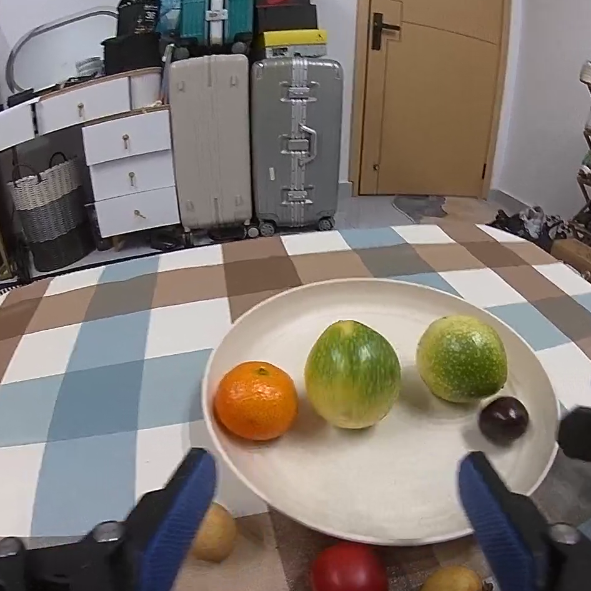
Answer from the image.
Which is larger in real life: the yellow-green round fruit at <353, 376> or the red tomato-like fruit at <348, 582>? Answer: The yellow-green round fruit
Is the red tomato-like fruit at <348, 582> found to the left or right of the mandarin in this wrist-cam image? Answer: Right
Camera directions only: what left/right, up/down and forward/back move takes the speckled green fruit at <463, 368> to the mandarin at <257, 401>? Round it. Answer: Left by 5 in, then down by 1 in, then back by 1 in
From the viewpoint of the camera, is the cream plate at <378, 510> to the right or left of the mandarin? Answer: Right
To put the red tomato-like fruit at <348, 582> at the yellow-green round fruit at <353, 376>, which way in the frame must it move? Answer with up or down. Answer: Up
